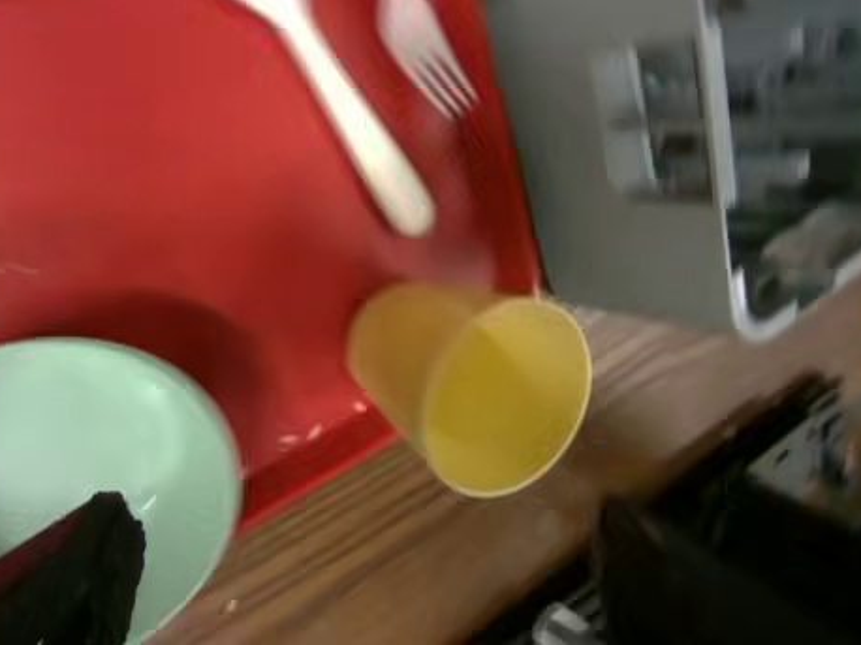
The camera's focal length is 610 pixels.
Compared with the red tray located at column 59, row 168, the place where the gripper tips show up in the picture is lower.
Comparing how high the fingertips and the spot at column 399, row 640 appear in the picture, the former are higher.
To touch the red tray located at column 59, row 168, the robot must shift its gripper 107 millimetres left, 23 millimetres up and 140 millimetres forward.
